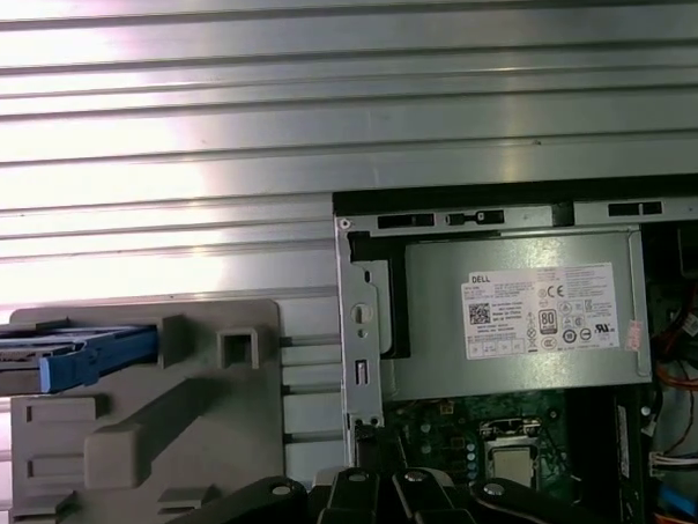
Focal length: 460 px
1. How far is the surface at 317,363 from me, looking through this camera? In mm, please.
roughly 378 millimeters
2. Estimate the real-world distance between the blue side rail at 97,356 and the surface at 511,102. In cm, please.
roughly 36.5 centimeters
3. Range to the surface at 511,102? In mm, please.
roughly 391 millimeters
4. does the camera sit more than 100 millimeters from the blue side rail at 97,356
yes
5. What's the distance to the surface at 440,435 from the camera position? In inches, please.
roughly 14.0 inches
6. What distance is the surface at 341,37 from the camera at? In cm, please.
roughly 38.9 centimeters
